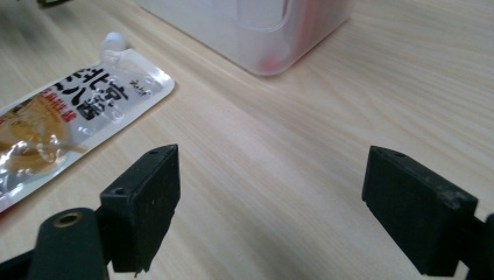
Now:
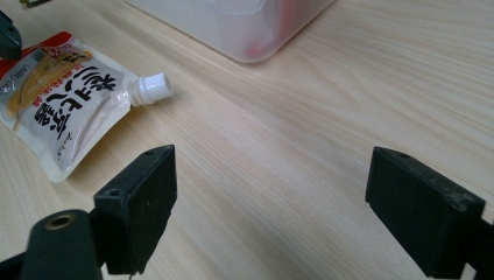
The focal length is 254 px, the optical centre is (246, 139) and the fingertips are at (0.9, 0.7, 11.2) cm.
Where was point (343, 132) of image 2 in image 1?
[354, 148]
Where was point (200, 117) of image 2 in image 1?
[216, 126]
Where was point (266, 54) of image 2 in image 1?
[281, 68]
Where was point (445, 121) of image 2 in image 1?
[453, 143]
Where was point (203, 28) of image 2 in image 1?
[221, 40]
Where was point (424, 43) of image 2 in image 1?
[434, 66]
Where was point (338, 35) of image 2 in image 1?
[350, 53]
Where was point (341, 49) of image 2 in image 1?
[354, 67]
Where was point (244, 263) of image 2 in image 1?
[246, 261]
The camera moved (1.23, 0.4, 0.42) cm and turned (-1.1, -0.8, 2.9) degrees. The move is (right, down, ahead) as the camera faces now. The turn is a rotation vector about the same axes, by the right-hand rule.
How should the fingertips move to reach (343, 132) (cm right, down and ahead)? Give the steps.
In image 1: (354, 148)
Lens distortion: small, but the parallax is too slight for a reliable depth
Estimated depth ≈ 16.4 cm
Right of the camera = (x - centre x) · depth / focal length = (343 - 246) · 16.4 / 254 = 6.3 cm
Down from the camera = (y - centre y) · depth / focal length = (132 - 139) · 16.4 / 254 = -0.5 cm
From the fingertips = (right, down, depth) - fingertips = (6.3, -0.5, 16.4) - (0.9, 0.7, 11.2) = (5.4, -1.2, 5.2) cm
Is that point where the fingertips would close? no
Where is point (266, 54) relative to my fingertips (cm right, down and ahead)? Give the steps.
In image 1: (281, 68)
Lens distortion: small
Without the rotation = (281, 68) rotated by (1.1, 0.8, -2.9) degrees = (281, 61)
Disparity in x = 281 - 266 = 15 px
Pixels from centre = 281 - 246 = 35 px
Depth = (focal length · move right - pixels from centre · move ahead) / disparity = (254 · 1.23 - 35 · 0.42) / 15 = (312.42 - 14.7) / 15 = 297.72 / 15 = 19.8 cm
Right of the camera = (x - centre x) · depth / focal length = (266 - 246) · 19.8 / 254 = 1.6 cm
Down from the camera = (y - centre y) · depth / focal length = (54 - 139) · 19.8 / 254 = -6.6 cm
From the fingertips = (right, down, depth) - fingertips = (1.6, -6.6, 19.8) - (0.9, 0.7, 11.2) = (0.7, -7.3, 8.6) cm
Is that point where the fingertips would close? no
